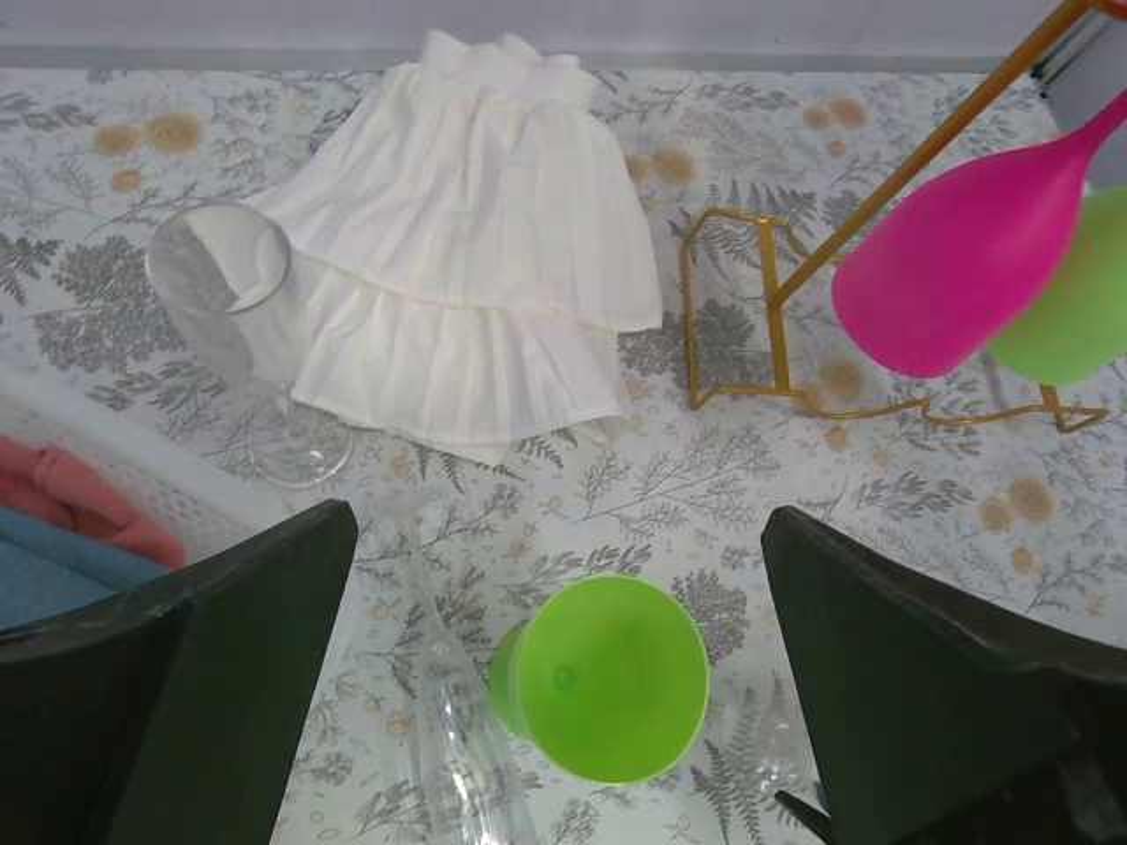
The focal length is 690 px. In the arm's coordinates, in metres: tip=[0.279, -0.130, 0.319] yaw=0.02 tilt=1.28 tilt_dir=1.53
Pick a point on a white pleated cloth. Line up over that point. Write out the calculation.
White pleated cloth: at (467, 229)
Where the gripper would land: (457, 647)
Gap right in the picture ~ -0.013 m
Gap up in the picture ~ 0.275 m
Picture right, in the arm's axes = (cos(yaw), sin(yaw)) = (cos(0.02), sin(0.02)) = (1.000, 0.020)
Picture up, in the arm's axes = (-sin(yaw), cos(yaw)) = (-0.020, 1.000)
Move = gap right * picture right + gap up * picture up = -0.013 * (1.000, 0.020) + 0.275 * (-0.020, 1.000) = (-0.018, 0.275) m
Goal = tip + move = (0.279, -0.130) + (-0.018, 0.275) = (0.261, 0.145) m
Length of the move = sqrt((-0.018)**2 + 0.275**2) = 0.276 m
Lined up already (within 0.02 m)? 0.276 >= 0.02, so no
